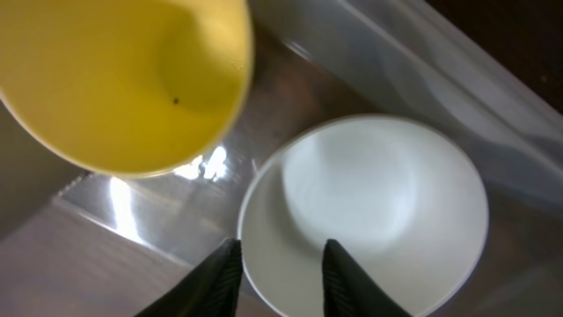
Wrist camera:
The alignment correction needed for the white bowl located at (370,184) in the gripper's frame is 5.9 cm right and 2.2 cm down.
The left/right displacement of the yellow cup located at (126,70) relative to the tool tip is 7.2 cm left.
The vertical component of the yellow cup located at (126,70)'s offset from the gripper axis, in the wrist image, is 5.3 cm up.
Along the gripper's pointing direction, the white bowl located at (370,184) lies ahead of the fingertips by 9.0 cm.
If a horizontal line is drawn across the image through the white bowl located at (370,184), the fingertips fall below it.
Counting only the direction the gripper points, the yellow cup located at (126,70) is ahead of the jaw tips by 6.6 cm.
